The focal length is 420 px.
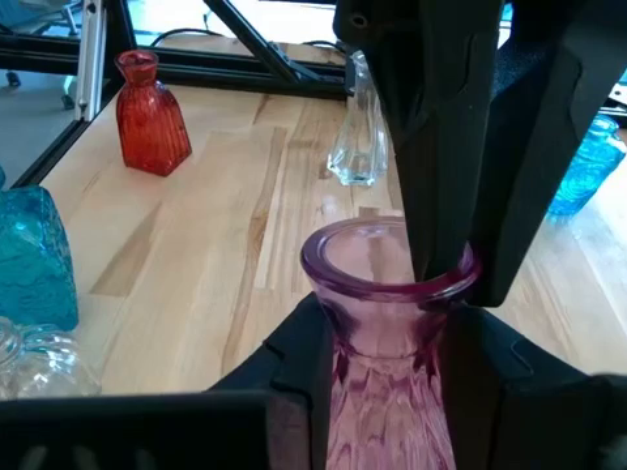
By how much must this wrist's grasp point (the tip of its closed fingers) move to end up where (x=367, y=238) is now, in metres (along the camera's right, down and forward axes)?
(-0.004, -0.018, -0.007)

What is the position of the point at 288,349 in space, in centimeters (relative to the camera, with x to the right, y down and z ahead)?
(-0.4, 1.9, 7.2)

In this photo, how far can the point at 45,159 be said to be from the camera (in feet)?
1.506

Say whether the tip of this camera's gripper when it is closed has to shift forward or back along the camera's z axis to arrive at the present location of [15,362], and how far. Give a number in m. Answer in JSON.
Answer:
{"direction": "forward", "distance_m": 0.121}

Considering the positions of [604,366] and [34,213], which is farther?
[604,366]

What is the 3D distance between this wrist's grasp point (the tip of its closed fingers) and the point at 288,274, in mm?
258

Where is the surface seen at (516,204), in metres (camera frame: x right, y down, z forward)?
(0.041, -0.006, 0.083)

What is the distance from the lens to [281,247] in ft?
1.264

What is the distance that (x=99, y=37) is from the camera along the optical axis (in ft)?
1.721

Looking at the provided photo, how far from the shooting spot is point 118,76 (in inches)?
22.73

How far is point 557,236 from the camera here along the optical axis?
412 mm

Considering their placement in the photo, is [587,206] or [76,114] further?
[76,114]

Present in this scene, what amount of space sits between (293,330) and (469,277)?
36mm

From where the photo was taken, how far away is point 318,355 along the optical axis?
0.230 feet

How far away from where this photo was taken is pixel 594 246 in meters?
0.406

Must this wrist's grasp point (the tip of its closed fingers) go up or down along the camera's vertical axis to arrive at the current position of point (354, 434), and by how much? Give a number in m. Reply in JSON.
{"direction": "down", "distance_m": 0.025}

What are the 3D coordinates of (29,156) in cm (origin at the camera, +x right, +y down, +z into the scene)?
(-29.8, -8.3, 46.0)

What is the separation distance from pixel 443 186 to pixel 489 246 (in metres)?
0.016

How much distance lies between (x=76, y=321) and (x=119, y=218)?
0.377 ft

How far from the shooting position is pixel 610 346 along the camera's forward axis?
32.3 centimetres

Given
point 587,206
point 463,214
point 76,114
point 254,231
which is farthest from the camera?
point 76,114

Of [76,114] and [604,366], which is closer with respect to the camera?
[604,366]

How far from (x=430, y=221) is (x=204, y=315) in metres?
0.276

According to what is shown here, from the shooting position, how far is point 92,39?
520 millimetres

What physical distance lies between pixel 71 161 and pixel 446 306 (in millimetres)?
480

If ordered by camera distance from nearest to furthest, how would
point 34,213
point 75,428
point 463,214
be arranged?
point 75,428
point 463,214
point 34,213

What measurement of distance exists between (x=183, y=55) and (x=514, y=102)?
2.036ft
